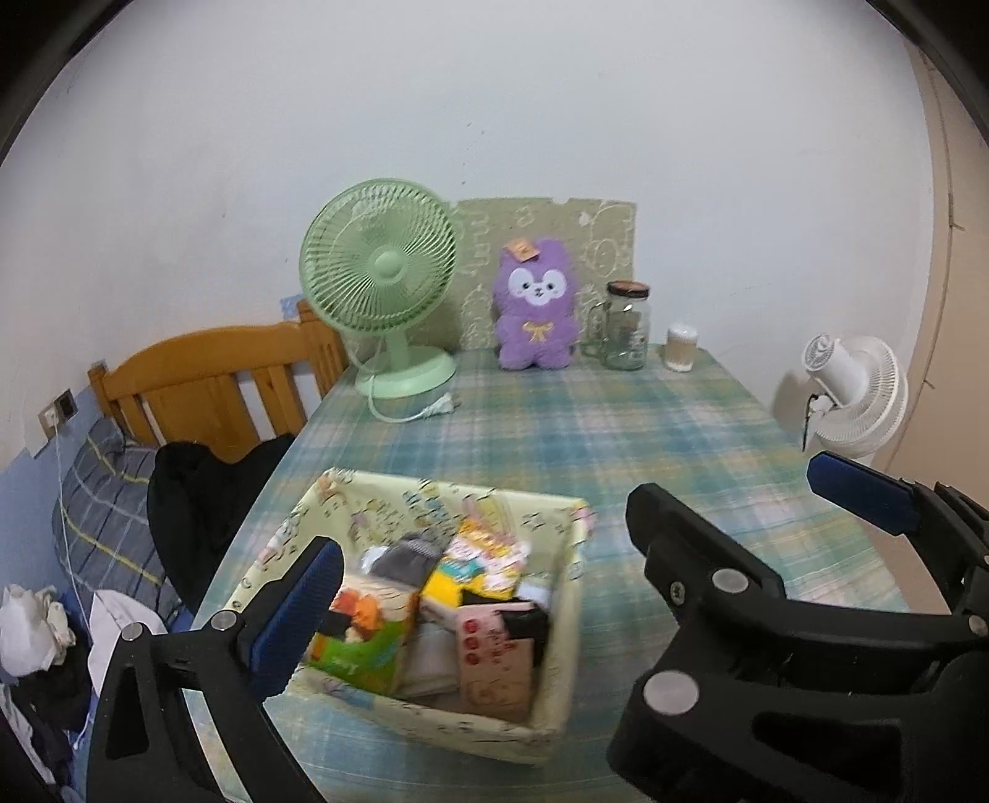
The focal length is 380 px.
**Question:** To bring the purple plush toy to the green fan, is the motion to the right or to the left in the image?
(a) right
(b) left
**Answer:** b

**Question:** Does the purple plush toy have a width above 3.6 inches?
(a) Yes
(b) No
**Answer:** a

